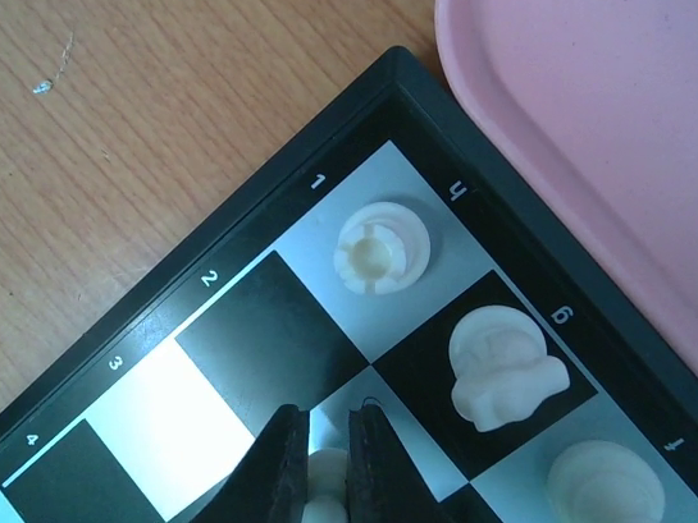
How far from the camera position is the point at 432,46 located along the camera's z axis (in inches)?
4.46

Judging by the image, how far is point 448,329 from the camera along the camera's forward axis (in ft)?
0.336

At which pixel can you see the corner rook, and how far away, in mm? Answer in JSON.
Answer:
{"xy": [384, 248], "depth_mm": 76}

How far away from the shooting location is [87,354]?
0.115 metres

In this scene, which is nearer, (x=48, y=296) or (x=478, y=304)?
(x=478, y=304)

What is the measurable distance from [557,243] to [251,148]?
2.84 inches

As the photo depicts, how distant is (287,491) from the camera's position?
0.220 feet

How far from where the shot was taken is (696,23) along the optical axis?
0.339ft

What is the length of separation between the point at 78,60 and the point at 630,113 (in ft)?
0.434

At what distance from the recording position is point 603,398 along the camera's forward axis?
3.91 inches

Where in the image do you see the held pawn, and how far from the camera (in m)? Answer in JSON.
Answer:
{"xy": [327, 513], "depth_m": 0.080}

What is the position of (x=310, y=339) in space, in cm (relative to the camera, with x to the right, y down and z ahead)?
(-0.8, 1.7, 10.7)

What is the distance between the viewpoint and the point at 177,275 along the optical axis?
0.361 feet

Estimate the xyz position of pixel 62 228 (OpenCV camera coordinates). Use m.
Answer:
(-0.077, -0.009, 0.131)

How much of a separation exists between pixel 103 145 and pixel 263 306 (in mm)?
64

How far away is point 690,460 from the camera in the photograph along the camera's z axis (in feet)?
0.322

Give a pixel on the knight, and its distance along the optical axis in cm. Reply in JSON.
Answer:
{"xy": [505, 367], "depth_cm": 7.8}

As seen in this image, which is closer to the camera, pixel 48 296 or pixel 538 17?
pixel 538 17
